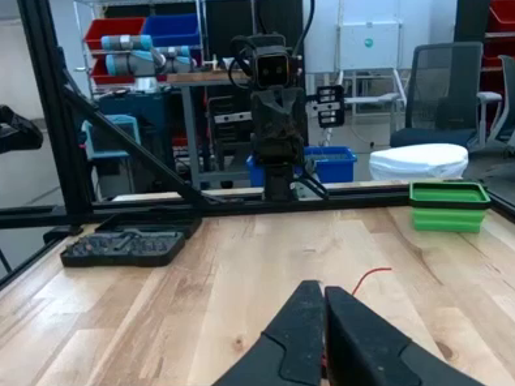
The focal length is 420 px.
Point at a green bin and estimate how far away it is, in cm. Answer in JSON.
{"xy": [447, 202], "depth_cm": 61.7}
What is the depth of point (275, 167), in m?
0.740
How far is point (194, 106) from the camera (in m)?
2.532
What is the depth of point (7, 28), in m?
4.272
